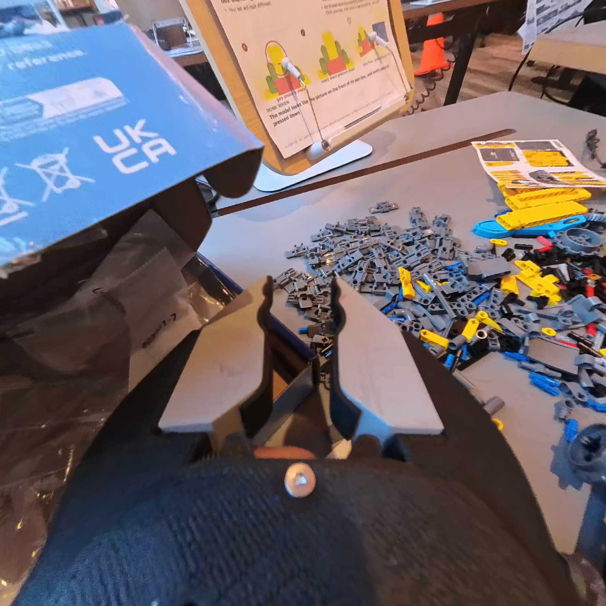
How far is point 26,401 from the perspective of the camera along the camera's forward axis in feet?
0.46

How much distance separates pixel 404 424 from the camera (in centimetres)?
6.4

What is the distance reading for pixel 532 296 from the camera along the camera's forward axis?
0.24m

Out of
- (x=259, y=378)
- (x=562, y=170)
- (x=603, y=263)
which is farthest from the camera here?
(x=562, y=170)

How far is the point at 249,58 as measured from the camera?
0.26 metres

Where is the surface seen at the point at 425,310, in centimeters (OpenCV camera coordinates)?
(11.4, 0.7, 23.7)

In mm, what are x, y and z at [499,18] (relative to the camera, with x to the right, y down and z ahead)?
(2291, -3324, 2970)

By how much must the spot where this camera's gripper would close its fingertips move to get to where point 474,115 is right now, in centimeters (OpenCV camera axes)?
(34.1, -35.7, 35.3)

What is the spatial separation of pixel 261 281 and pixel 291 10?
1.124 ft

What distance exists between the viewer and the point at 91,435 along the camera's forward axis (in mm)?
134

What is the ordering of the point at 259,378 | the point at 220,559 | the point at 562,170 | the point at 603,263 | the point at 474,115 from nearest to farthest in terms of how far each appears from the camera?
1. the point at 220,559
2. the point at 259,378
3. the point at 603,263
4. the point at 562,170
5. the point at 474,115

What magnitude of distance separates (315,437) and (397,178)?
15.02 inches

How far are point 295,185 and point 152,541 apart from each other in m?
0.43

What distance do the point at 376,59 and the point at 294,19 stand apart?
139mm

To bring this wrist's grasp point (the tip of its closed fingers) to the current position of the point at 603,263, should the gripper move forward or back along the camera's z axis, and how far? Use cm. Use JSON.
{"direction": "forward", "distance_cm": 9.9}

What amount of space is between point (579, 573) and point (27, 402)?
28.6cm

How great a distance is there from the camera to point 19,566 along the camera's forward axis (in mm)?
107

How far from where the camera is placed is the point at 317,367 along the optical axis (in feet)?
0.57

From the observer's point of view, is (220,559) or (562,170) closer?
(220,559)

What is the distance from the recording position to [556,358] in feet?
0.64

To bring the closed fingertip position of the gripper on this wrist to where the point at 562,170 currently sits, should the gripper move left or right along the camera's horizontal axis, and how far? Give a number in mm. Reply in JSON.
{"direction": "right", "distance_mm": 367}

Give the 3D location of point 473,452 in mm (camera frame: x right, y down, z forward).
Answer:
(39, 34, 58)

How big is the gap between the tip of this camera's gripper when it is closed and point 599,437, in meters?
0.20

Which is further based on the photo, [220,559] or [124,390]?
[124,390]

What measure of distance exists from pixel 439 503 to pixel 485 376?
0.643ft

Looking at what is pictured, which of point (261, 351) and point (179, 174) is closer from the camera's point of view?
point (179, 174)

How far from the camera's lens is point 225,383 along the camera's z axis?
7.4 cm
